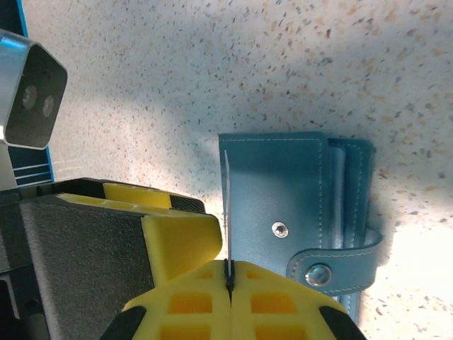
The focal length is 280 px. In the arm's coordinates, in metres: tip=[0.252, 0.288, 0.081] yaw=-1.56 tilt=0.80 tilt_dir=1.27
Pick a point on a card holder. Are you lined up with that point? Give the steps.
Card holder: at (299, 184)
Going straight down, the gripper lands at: (314, 223)
Gap right in the image ≈ -0.009 m
Gap up in the image ≈ 0.018 m
Image right, in the arm's axes = (cos(yaw), sin(yaw)) = (cos(-1.56), sin(-1.56)) = (0.011, -1.000)
Image up, in the arm's axes = (-sin(yaw), cos(yaw)) = (1.000, 0.011)
Move = gap right * image right + gap up * image up = -0.009 * (0.011, -1.000) + 0.018 * (1.000, 0.011) = (0.018, 0.009) m
Target = tip + move = (0.252, 0.288) + (0.018, 0.009) = (0.270, 0.297) m
Length of the move = sqrt(0.018^2 + 0.009^2) = 0.02012 m
Lined up (within 0.02 m)? 0.02012 >= 0.02, so no
